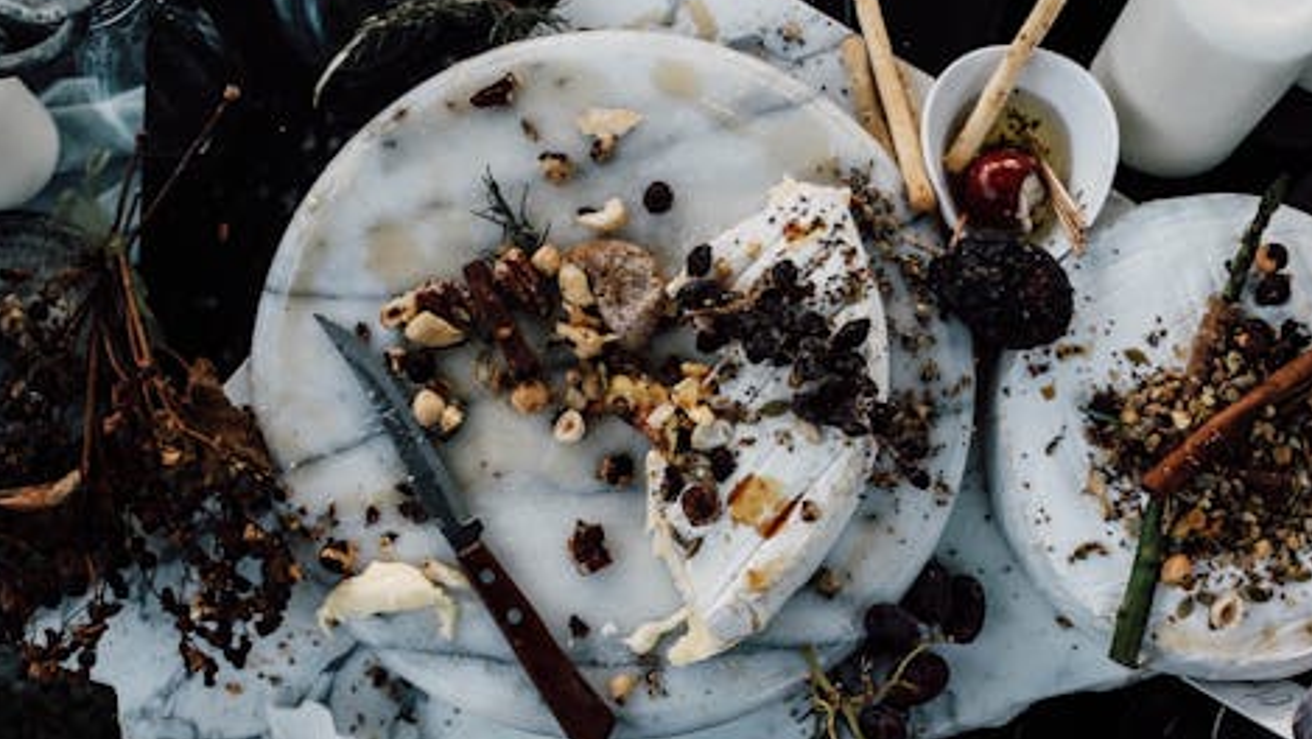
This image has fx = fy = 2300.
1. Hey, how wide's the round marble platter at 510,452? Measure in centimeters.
around 31.0 centimeters
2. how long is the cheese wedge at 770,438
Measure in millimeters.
around 206 millimeters
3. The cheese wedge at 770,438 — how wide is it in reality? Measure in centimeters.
around 9.6 centimeters
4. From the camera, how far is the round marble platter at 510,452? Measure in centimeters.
around 102.5 centimeters
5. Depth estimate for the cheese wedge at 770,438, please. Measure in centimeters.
around 98.9 centimeters
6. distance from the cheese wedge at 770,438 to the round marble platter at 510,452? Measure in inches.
around 4.7 inches
